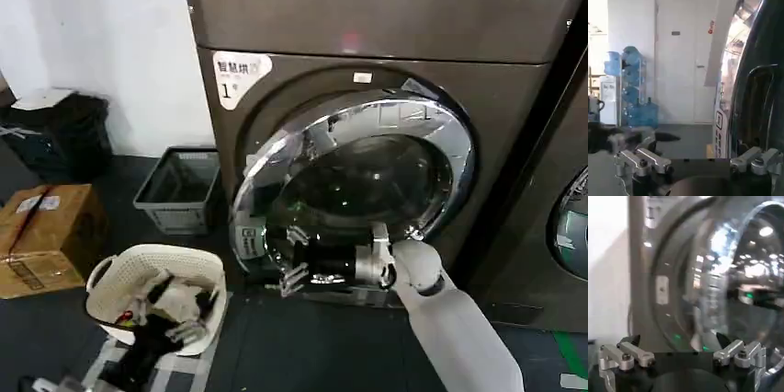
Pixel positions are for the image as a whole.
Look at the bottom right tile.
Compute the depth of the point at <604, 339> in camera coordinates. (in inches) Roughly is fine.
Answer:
It's 45 inches away.
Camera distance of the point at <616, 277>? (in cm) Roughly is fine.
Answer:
110 centimetres or so.
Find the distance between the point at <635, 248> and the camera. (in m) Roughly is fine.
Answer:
It's roughly 0.51 metres from the lens.
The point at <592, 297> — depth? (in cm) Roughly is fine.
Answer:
I'd say 107 centimetres.
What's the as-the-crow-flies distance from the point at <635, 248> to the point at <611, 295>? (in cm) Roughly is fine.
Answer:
~70 centimetres
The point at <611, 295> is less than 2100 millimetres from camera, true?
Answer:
Yes
